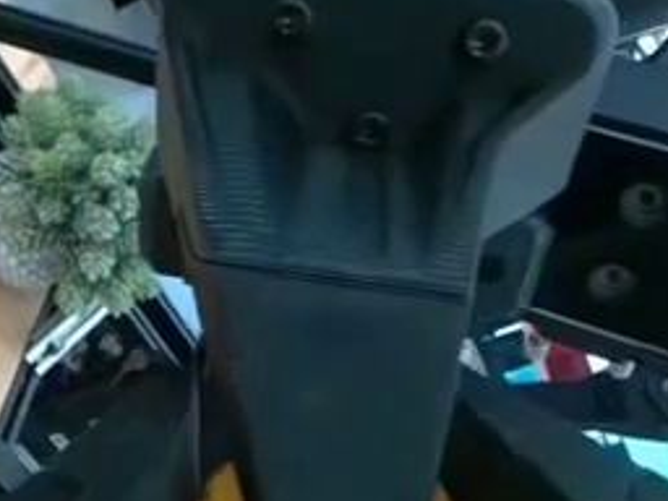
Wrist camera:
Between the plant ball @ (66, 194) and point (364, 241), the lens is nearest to point (364, 241).
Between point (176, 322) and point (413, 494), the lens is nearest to point (413, 494).
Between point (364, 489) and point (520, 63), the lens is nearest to point (364, 489).
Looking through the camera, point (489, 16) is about 10.9cm away.
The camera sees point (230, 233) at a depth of 9.7cm.
